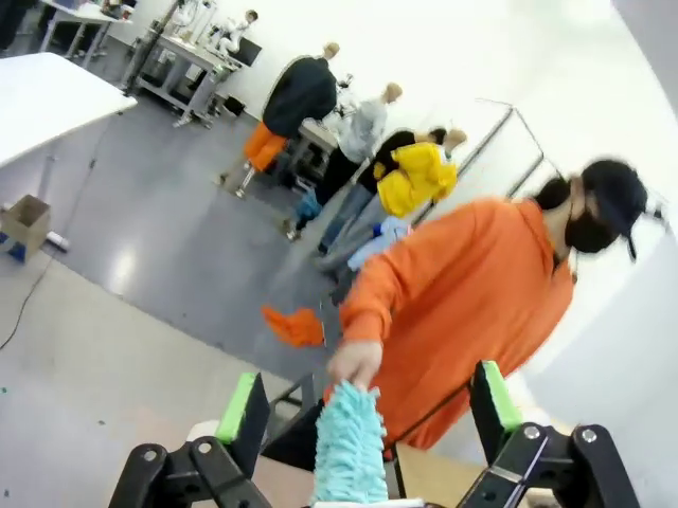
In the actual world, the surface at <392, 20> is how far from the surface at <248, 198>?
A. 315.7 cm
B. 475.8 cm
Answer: A. 315.7 cm
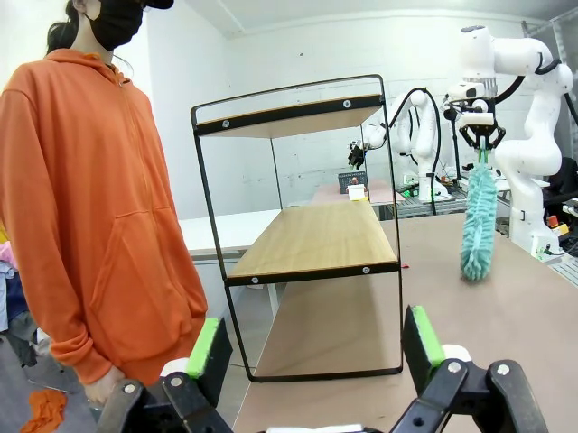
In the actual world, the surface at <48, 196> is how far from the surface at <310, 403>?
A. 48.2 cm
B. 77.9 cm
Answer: A. 48.2 cm
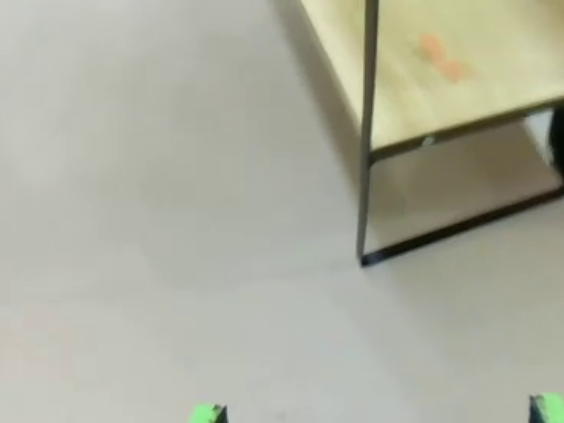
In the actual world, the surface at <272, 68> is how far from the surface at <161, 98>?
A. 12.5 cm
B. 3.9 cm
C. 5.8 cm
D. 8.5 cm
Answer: A. 12.5 cm
